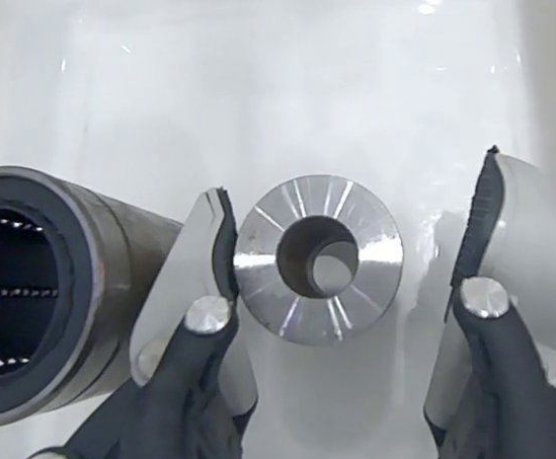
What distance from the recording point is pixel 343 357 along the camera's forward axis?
156 mm

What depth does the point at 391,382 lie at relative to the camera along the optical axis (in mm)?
151

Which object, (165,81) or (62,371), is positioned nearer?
(62,371)

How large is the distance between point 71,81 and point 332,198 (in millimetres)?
133

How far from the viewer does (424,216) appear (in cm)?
15.4

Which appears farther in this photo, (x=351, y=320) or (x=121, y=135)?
(x=121, y=135)

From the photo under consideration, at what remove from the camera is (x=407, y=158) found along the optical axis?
0.517ft

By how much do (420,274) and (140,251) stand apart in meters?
0.09

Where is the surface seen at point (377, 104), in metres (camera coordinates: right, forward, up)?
(0.033, 0.162, 0.043)

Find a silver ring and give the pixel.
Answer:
(320, 274)

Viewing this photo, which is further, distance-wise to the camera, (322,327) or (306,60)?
(306,60)

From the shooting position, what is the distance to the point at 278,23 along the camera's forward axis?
0.574ft

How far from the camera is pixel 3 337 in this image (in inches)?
4.77

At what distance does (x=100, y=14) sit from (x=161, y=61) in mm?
33

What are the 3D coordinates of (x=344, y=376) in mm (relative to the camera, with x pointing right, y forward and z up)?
(20, 155, -46)

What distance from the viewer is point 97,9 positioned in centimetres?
19.2

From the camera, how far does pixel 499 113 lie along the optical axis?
15.0 cm

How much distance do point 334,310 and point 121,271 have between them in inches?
1.74
